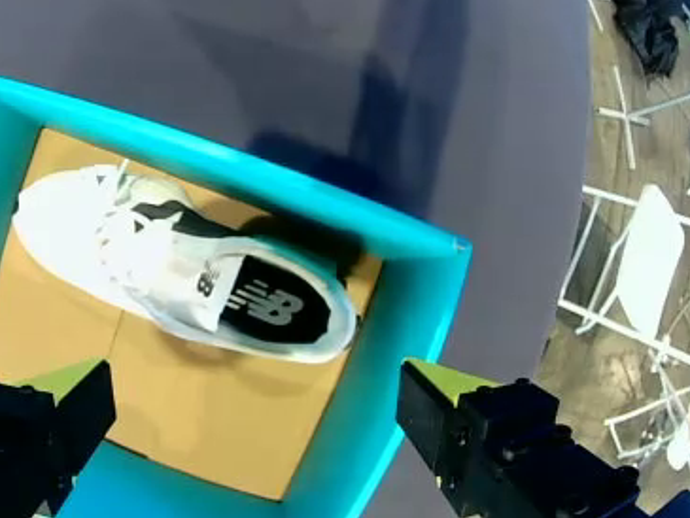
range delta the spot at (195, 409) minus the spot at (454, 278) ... 3.8 in
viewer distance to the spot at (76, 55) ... 11.7 in
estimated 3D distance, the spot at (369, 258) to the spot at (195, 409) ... 8.5 in
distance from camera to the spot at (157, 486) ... 11.8 in
